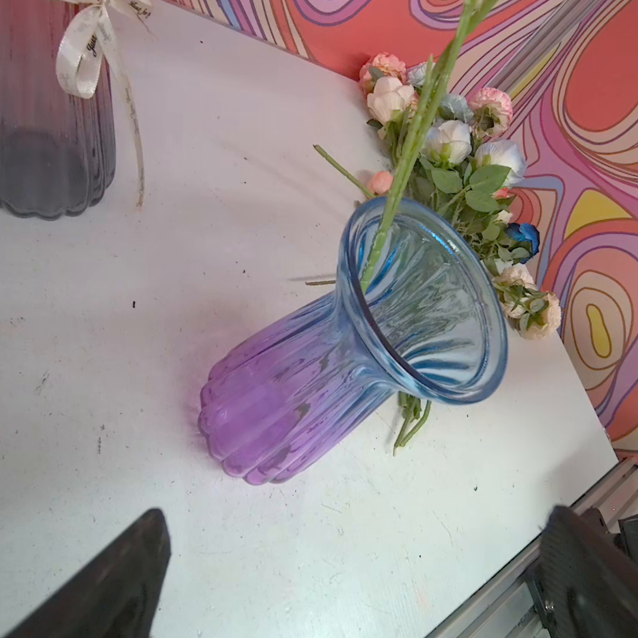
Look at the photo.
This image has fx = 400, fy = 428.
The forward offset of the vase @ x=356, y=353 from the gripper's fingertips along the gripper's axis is 8 cm.
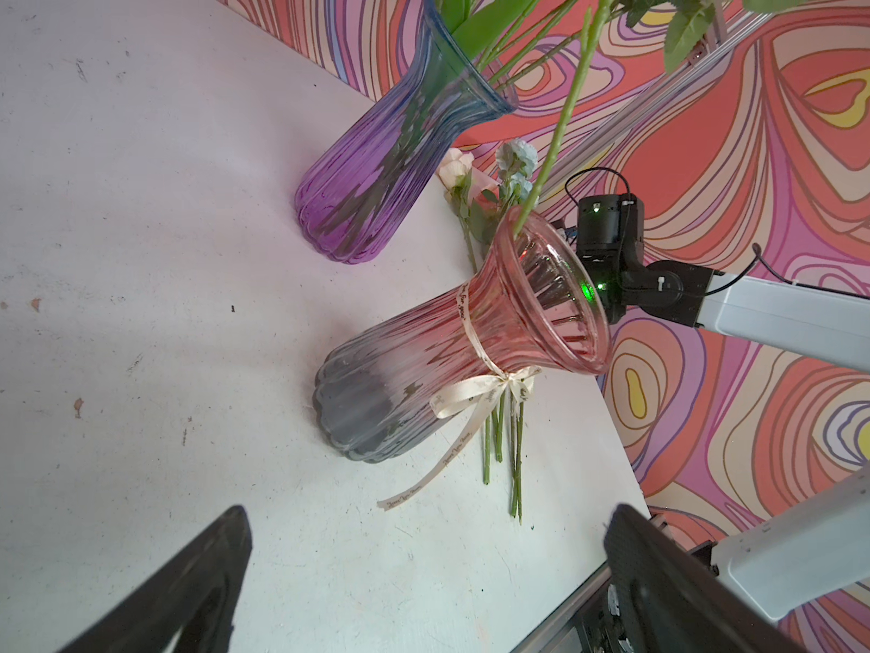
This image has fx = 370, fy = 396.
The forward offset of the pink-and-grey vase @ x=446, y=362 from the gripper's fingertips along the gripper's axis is 13 cm.
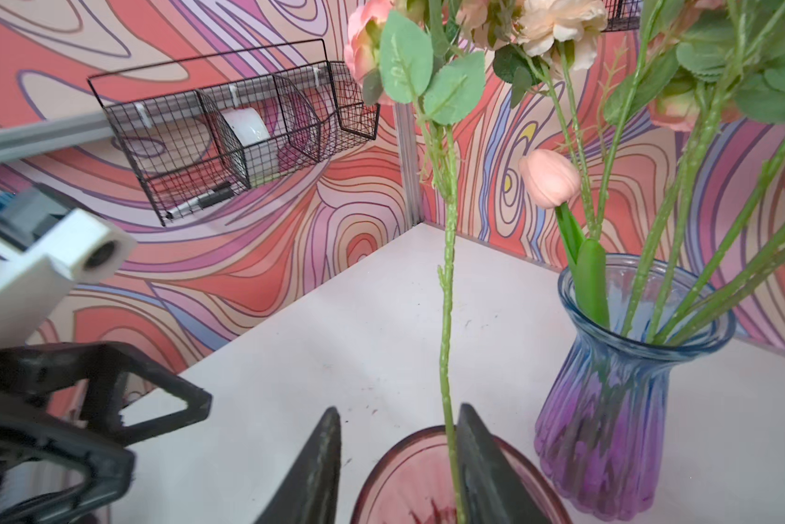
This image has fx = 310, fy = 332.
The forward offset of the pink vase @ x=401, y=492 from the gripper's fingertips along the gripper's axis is 3 cm.
